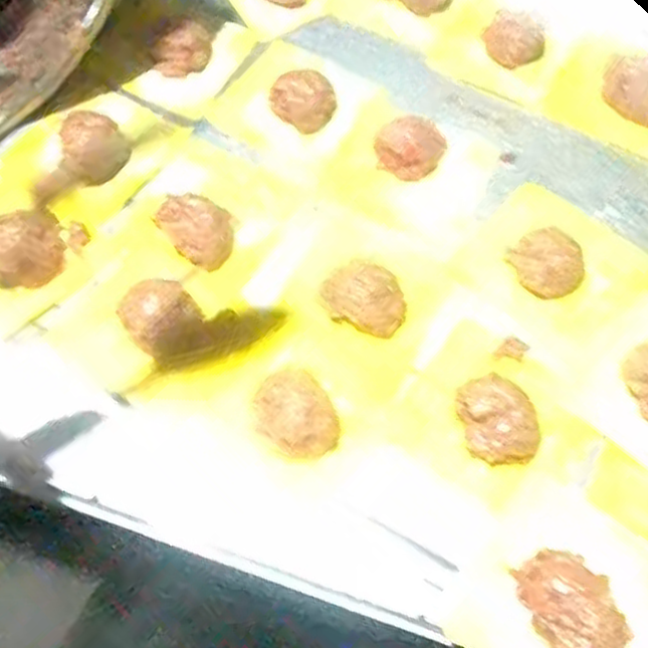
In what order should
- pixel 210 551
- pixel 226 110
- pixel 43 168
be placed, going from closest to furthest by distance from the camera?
pixel 210 551
pixel 43 168
pixel 226 110

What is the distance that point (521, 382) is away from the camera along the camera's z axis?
13.15 inches

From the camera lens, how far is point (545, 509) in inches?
12.11

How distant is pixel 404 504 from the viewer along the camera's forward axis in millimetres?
317

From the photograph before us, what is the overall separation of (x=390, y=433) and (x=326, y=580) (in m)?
0.067

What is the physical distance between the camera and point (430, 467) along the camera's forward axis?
12.58 inches

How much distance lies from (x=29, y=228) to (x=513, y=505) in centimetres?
25.8

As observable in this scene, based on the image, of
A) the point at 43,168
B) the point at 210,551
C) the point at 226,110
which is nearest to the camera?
the point at 210,551

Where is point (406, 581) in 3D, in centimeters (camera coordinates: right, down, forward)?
(3.4, 10.6, 30.9)

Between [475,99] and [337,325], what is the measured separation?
16.6cm

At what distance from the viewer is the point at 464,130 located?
0.404m

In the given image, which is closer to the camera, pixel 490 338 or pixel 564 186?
pixel 490 338

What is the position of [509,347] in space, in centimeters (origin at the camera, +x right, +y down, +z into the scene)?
(8.5, 1.1, 34.2)

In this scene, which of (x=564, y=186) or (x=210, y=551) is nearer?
(x=210, y=551)

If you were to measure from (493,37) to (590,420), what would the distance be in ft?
0.757

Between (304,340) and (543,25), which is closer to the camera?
(304,340)

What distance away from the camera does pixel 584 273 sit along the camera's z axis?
14.10 inches

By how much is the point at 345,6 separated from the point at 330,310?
0.219 meters

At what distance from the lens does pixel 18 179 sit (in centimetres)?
36.8

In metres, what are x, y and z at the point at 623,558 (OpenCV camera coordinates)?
(0.119, 0.093, 0.298)

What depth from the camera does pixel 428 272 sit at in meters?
0.363

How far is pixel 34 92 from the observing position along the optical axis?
398 millimetres

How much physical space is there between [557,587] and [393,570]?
65 millimetres
